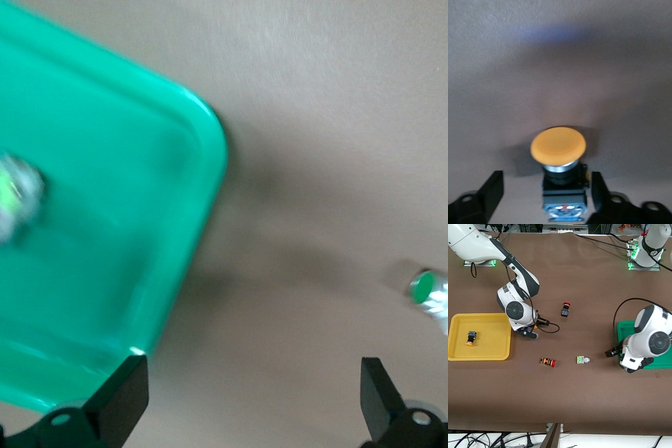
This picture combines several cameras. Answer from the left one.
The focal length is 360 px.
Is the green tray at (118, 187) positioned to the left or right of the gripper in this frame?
left
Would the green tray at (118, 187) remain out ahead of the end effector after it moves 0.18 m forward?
nope
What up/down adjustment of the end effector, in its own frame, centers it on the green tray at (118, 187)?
0.083 m up
